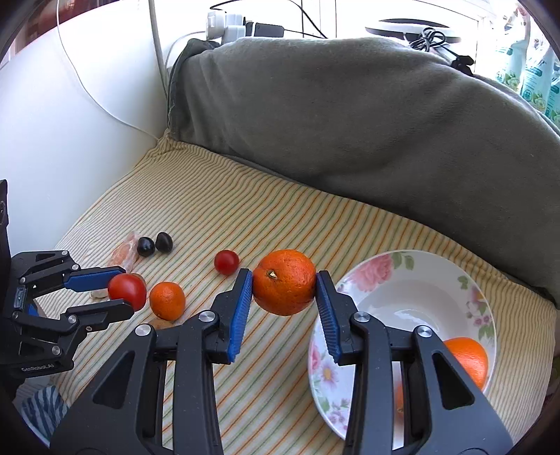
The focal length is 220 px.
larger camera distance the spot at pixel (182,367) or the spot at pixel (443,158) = the spot at pixel (443,158)
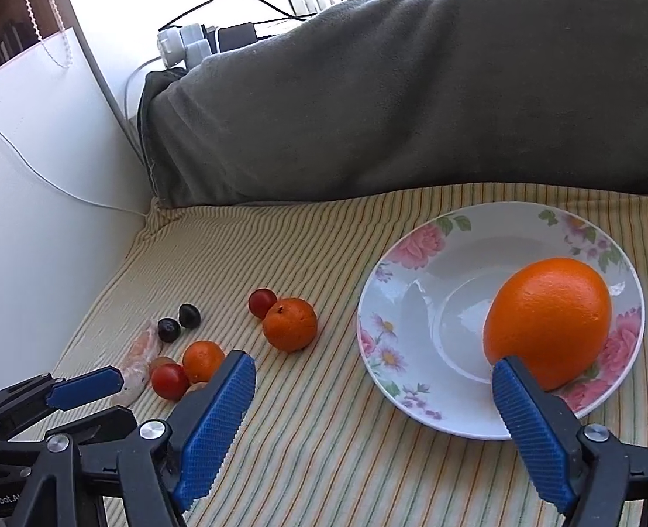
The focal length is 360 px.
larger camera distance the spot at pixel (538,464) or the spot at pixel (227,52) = the spot at pixel (227,52)
